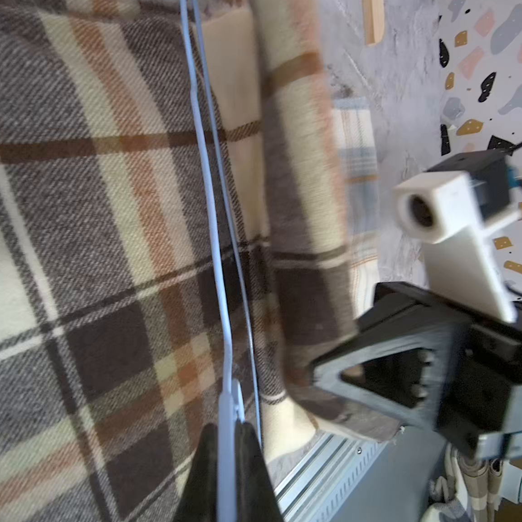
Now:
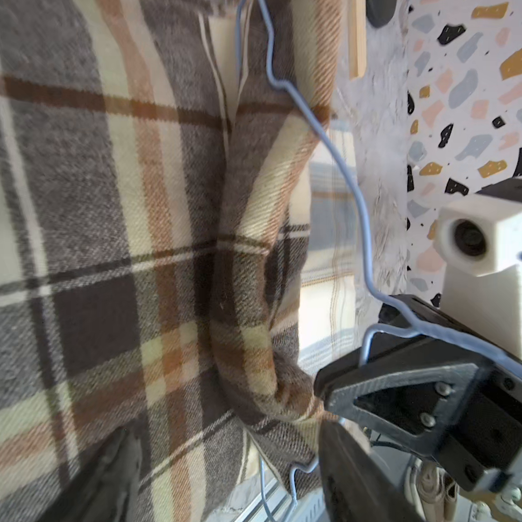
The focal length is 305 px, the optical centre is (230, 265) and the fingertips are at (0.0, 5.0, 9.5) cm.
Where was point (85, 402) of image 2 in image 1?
[107, 420]
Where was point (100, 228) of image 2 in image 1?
[102, 266]
